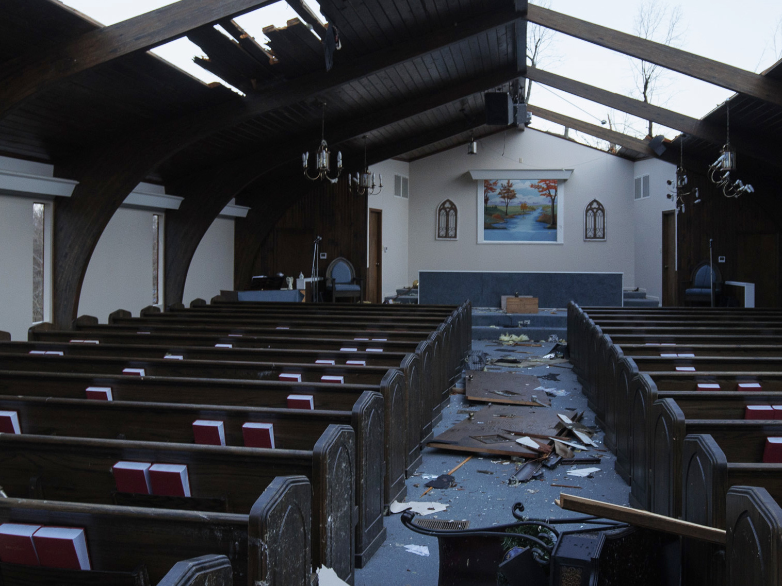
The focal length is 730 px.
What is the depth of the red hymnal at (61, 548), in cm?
204.3
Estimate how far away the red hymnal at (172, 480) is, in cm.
281.1
